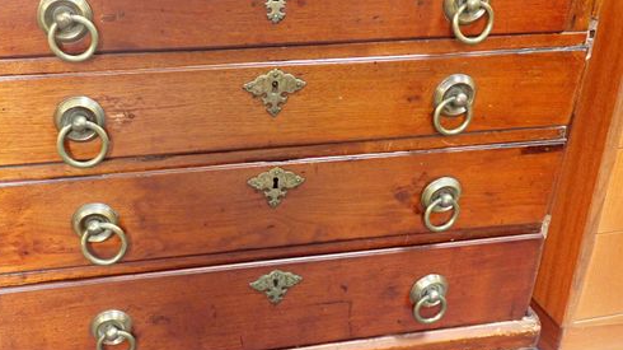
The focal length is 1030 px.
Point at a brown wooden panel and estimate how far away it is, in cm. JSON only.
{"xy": [233, 112], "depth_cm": 137.4}
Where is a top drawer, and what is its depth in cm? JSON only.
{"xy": [246, 12], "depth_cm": 131.8}
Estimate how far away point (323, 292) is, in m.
1.53
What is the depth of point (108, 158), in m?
1.37
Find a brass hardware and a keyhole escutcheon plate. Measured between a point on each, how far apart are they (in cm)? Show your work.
Brass hardware: pixel (68, 23), depth ≈ 127.0 cm
Keyhole escutcheon plate: pixel (273, 89), depth ≈ 136.8 cm
Gap across the image ≈ 26.6 cm
Depth gap = 136.8 - 127.0 = 9.8 cm
Total distance = sqrt(gap across the image^2 + depth gap^2) = sqrt(26.6^2 + 9.8^2) = 28.3 cm
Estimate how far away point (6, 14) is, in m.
1.27
